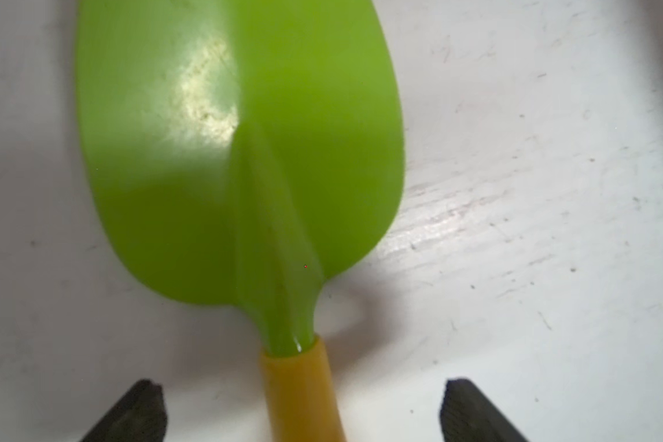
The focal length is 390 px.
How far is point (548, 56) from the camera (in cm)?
10.1
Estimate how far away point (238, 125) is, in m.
0.086
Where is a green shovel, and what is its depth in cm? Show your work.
Position in the image: (236, 77)
Endpoints: (89, 182), (404, 182)
Size in pixels = 404 - 89 = 315 px
Real size: about 7.1 cm
Distance from the camera = focal length * real size / size in pixels = 390 * 7.1 / 315 = 8.8 cm
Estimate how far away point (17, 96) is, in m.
0.086
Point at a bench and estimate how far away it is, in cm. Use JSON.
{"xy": [537, 315], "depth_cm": 11.9}
